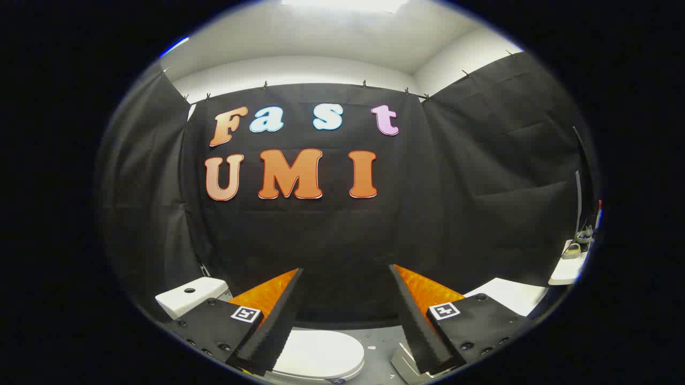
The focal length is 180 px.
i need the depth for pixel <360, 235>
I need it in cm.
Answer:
Roughly 105.4 cm
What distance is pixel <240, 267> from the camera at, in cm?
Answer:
Roughly 97.3 cm
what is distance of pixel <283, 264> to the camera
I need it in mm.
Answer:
Roughly 989 mm
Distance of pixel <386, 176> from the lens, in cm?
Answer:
Roughly 114.4 cm
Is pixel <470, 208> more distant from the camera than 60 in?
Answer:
Nope
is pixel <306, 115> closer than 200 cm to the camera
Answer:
Yep
